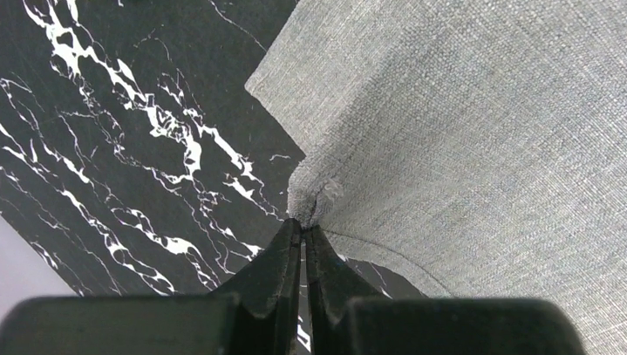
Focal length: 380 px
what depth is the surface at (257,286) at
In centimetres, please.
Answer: about 8.2 centimetres
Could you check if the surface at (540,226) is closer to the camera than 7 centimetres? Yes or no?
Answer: no
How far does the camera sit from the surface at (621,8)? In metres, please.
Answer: about 0.129 metres
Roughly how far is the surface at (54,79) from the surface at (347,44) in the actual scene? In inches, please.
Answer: about 8.8 inches
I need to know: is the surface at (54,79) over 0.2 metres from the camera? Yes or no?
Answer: yes
